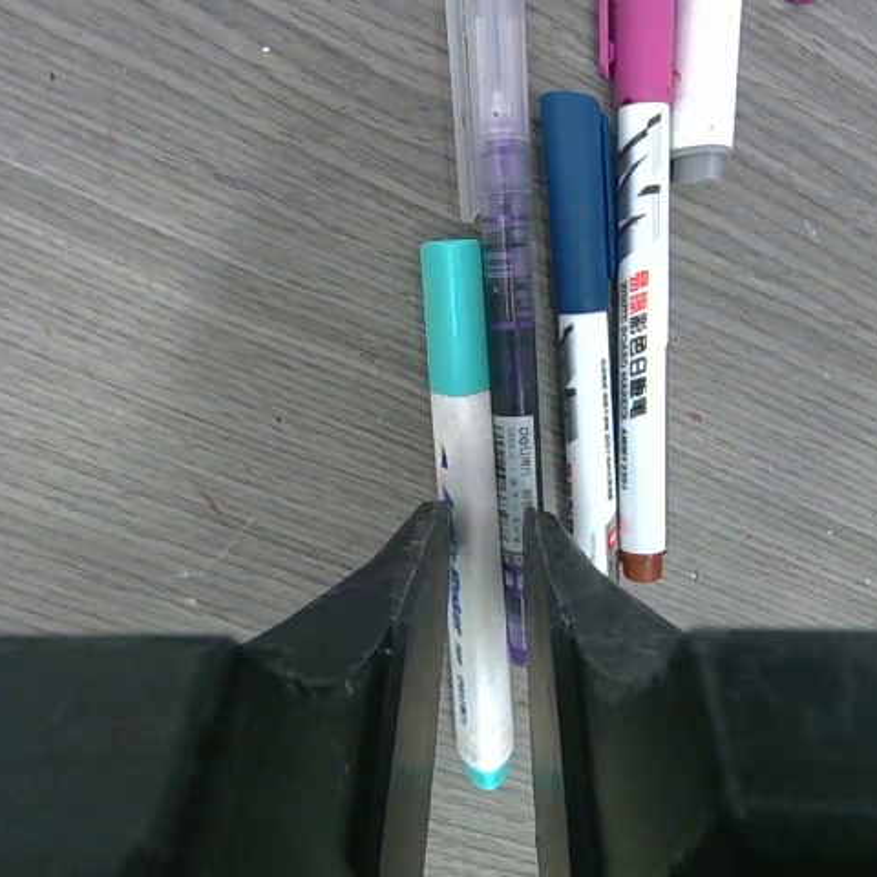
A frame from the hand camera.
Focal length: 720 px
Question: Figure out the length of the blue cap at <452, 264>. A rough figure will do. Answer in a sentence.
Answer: It's 1 inch long.

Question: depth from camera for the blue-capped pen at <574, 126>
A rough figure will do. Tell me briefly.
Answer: Depth: 5 inches.

